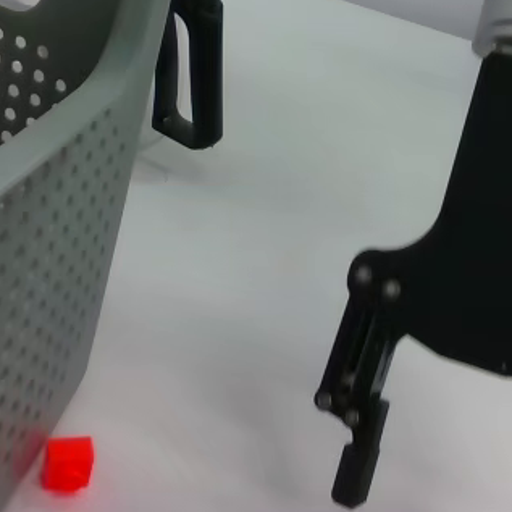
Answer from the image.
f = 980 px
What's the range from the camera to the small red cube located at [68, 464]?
34.2 cm
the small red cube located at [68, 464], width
1.8 cm
